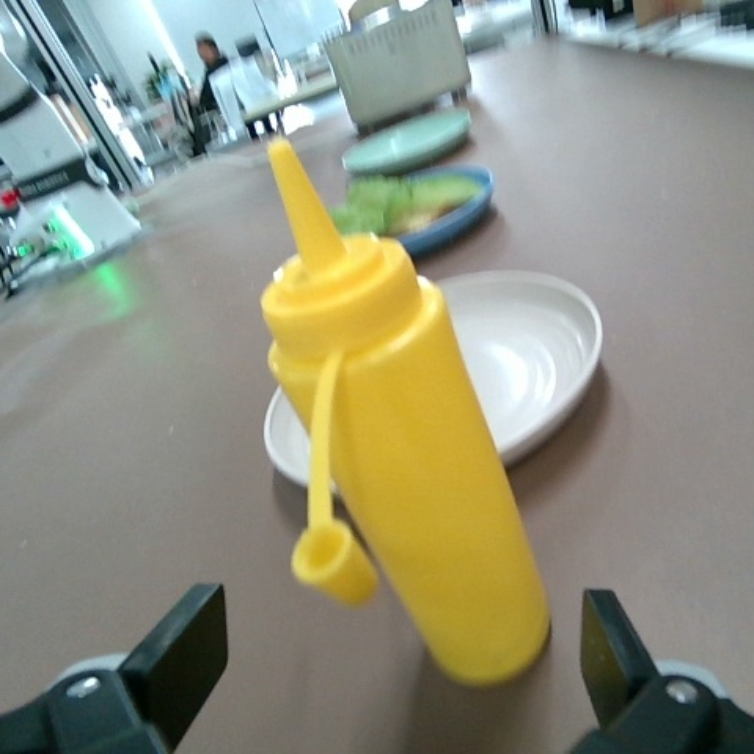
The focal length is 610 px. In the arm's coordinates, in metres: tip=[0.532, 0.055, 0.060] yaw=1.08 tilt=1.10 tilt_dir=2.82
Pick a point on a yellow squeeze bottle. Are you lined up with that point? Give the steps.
Yellow squeeze bottle: at (407, 456)
Going straight down, the gripper lands at: (483, 712)
Error right in the picture ≈ 0.015 m (as if seen from straight overhead; perspective puts the point's pixel left of the landing spot)
Error up in the picture ≈ 0.012 m
Picture right, in the arm's axes = (cos(yaw), sin(yaw)) = (cos(1.08), sin(1.08)) = (0.471, 0.882)
Picture up, in the arm's axes = (-sin(yaw), cos(yaw)) = (-0.882, 0.471)
Move = error right · picture right + error up · picture up = 0.015 · (0.471, 0.882) + 0.012 · (-0.882, 0.471) = (-0.004, 0.019) m
New position = tip + move = (0.532, 0.055) + (-0.004, 0.019) = (0.528, 0.074) m
Length of the move = √((-0.004)² + 0.019²) = 0.019 m
Lined up (within 0.02 m)? 0.019 < 0.02, so yes
